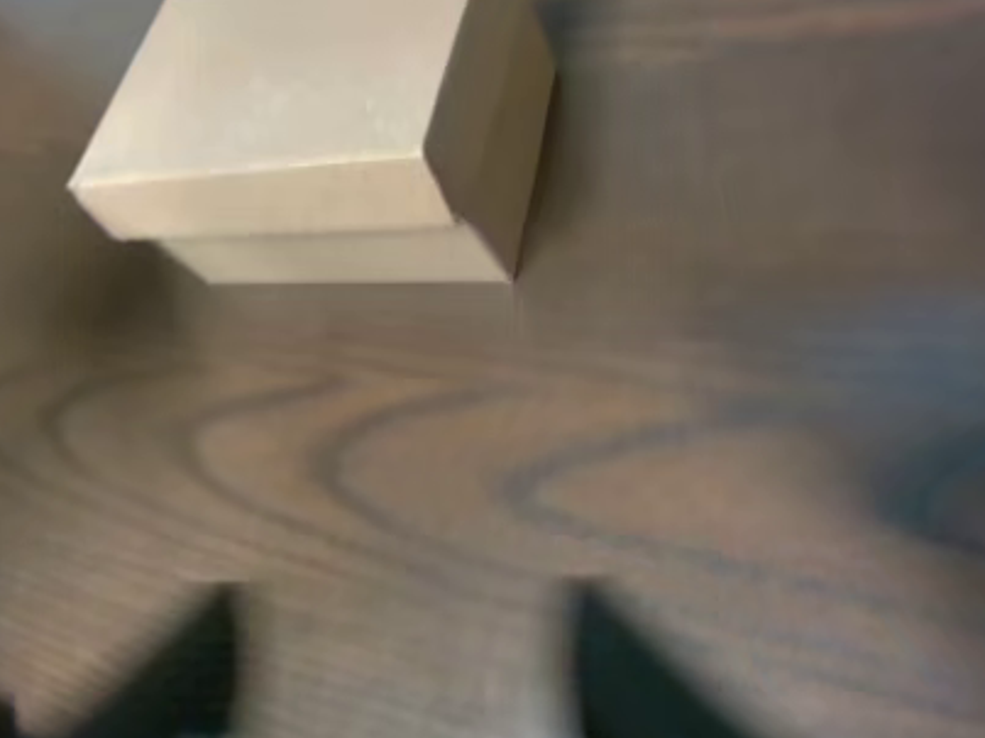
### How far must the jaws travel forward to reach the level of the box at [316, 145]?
Approximately 24.8 cm.

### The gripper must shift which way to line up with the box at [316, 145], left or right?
left

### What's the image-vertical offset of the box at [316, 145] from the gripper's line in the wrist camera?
Go 1.3 cm up.

